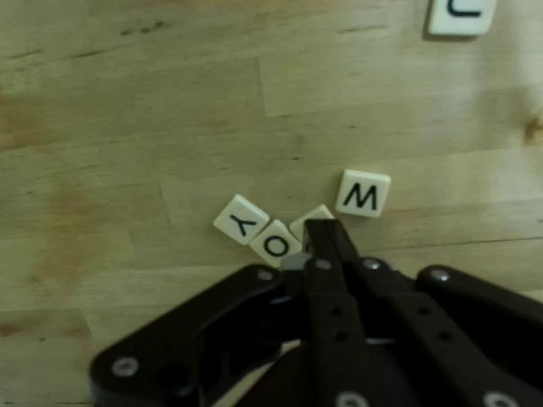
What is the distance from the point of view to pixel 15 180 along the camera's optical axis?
18.6 centimetres

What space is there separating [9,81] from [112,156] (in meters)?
0.050

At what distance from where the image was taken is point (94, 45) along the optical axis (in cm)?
15.6

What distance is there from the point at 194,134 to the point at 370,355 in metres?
0.116

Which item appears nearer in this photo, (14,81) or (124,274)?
(14,81)

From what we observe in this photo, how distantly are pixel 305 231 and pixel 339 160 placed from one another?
0.033 m

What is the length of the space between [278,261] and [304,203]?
0.031 meters

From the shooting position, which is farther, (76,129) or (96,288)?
(96,288)

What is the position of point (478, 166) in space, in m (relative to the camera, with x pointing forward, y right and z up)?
(0.169, 0.081, 0.015)

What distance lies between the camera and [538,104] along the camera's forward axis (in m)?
0.156

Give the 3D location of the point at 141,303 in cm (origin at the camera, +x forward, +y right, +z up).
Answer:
(21.5, -6.9, -5.3)

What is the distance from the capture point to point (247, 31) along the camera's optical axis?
0.150 metres

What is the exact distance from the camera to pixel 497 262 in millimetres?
188

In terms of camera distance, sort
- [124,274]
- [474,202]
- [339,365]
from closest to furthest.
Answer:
1. [339,365]
2. [474,202]
3. [124,274]

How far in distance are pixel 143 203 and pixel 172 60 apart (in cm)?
6.6

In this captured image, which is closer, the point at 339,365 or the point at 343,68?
the point at 339,365

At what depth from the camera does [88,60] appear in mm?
158

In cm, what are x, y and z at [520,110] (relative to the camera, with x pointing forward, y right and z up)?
(15.8, 9.0, 3.4)

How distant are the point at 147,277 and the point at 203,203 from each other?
2.14 inches

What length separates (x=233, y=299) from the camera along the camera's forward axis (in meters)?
0.108

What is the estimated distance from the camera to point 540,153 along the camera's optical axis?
16.5cm

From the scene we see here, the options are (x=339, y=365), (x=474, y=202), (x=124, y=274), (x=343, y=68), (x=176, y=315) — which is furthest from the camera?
(x=124, y=274)

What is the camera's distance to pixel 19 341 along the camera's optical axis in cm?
23.6
